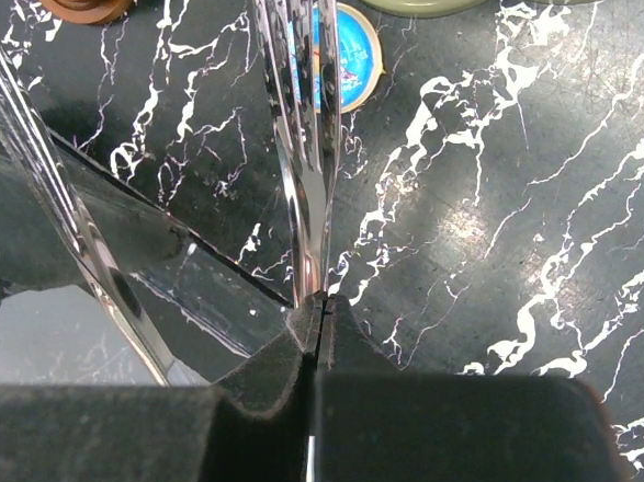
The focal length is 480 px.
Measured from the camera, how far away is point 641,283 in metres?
0.308

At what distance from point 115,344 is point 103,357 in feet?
0.076

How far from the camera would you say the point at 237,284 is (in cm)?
42.0

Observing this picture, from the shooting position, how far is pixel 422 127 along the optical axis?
32.7 cm

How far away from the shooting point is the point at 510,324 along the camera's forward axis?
1.138 ft

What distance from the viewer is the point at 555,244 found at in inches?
12.59

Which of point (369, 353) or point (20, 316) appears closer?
point (369, 353)

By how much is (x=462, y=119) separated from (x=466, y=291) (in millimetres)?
126

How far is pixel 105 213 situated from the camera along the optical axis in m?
0.141

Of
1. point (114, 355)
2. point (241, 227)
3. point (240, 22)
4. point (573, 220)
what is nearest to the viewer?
point (573, 220)

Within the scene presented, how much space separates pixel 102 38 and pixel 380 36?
22.8 cm

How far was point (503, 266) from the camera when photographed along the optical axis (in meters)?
0.336

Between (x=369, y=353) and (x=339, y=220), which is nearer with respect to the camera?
(x=369, y=353)

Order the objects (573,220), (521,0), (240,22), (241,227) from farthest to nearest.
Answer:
(241,227) > (240,22) > (573,220) > (521,0)

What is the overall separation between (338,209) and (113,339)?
28.4 cm

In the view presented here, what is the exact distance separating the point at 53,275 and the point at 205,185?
0.250m

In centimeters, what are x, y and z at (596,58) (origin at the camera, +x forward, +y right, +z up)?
(28.0, 16.7, 11.1)

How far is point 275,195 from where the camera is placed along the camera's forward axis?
38.1 cm

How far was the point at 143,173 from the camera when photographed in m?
0.418

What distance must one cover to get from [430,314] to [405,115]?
152 millimetres

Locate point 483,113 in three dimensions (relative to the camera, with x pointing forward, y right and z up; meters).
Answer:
(0.311, 0.107, 0.085)

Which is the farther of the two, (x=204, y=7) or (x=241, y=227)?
(x=241, y=227)

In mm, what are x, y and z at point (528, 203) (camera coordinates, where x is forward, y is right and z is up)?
(318, 141, 26)
